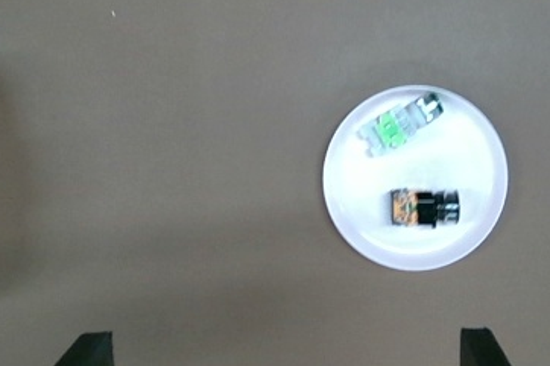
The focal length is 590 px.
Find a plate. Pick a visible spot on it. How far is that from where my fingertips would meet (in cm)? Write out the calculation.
Where the fingertips would meet: at (286, 340), depth ≈ 16.4 cm
Plate: at (455, 154), depth ≈ 60.2 cm
Forward = object depth − fingertip depth = 60.2 − 16.4 = 43.8 cm
Right of the fingertips ≈ 14.3 cm
Down from the fingertips ≈ -3.2 cm
Total distance = √(forward² + right² + down²) = √(43.8² + 14.3² + (-3.2)²) = 46.2 cm
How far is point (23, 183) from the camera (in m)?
0.610
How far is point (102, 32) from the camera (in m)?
0.608
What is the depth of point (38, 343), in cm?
61.0
